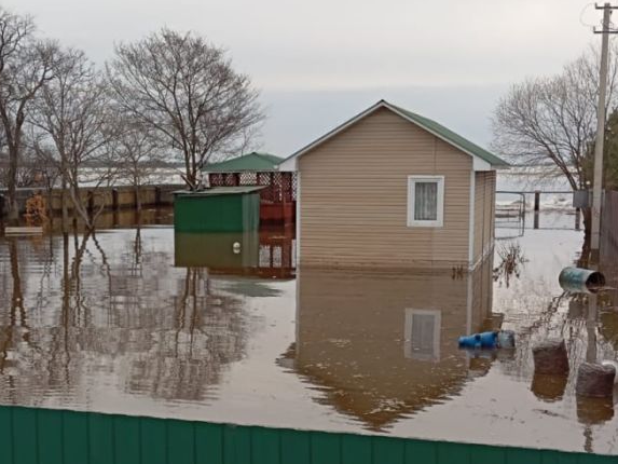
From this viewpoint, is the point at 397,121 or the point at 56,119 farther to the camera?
the point at 56,119

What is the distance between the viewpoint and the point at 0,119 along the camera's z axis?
48.4 m

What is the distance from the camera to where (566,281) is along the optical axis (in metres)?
20.1

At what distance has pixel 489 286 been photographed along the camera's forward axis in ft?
67.2

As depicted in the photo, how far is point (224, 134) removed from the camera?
168ft

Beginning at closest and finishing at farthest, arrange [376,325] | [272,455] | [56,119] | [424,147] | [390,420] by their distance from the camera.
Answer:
1. [272,455]
2. [390,420]
3. [376,325]
4. [424,147]
5. [56,119]

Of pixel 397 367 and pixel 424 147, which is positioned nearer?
pixel 397 367

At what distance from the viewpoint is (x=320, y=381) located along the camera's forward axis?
11393 millimetres

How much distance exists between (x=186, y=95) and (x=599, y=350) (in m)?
39.2

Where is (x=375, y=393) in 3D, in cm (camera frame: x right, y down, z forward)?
(83, 200, 1082)

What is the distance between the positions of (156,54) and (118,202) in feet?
35.7

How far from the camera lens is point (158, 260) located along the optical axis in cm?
2553

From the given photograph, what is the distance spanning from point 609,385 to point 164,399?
539 centimetres

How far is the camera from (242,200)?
34.2 m

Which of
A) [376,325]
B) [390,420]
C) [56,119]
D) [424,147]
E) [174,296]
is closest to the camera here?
[390,420]

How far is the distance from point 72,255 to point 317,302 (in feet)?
38.6

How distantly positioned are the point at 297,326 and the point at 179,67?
119ft

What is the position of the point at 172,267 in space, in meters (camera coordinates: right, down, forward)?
(-3.78, 0.97, 23.81)

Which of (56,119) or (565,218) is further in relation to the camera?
(565,218)

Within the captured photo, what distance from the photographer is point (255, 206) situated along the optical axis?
1459 inches

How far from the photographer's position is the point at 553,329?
49.7 ft

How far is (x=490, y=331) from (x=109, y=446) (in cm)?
1019

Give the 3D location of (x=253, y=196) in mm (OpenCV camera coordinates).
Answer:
(-2330, -1483, 36714)
